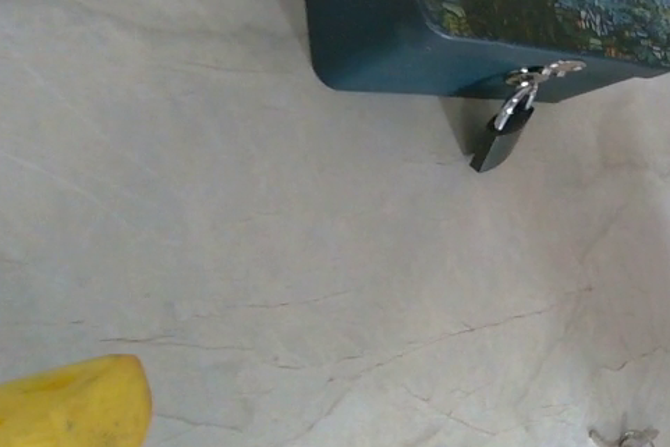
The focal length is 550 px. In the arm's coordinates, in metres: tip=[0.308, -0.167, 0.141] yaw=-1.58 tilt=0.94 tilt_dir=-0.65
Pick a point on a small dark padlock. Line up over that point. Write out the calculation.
Small dark padlock: at (503, 130)
Spot straight below the gripper: (192, 349)
Offset right in the image ≈ 0.120 m
Offset up in the image ≈ 0.094 m
Image right, in the arm's axes = (cos(yaw), sin(yaw)) = (cos(-1.58), sin(-1.58)) = (-0.009, -1.000)
Image up, in the arm's axes = (-sin(yaw), cos(yaw)) = (1.000, -0.009)
Move = offset right × image right + offset up × image up = 0.120 × (-0.009, -1.000) + 0.094 × (1.000, -0.009) = (0.093, -0.121) m
New position = tip + move = (0.308, -0.167) + (0.093, -0.121) = (0.401, -0.288) m
Length of the move = √(0.093² + (-0.121)²) = 0.153 m
Already lined up (within 0.02 m)? 0.153 ≥ 0.02, so no
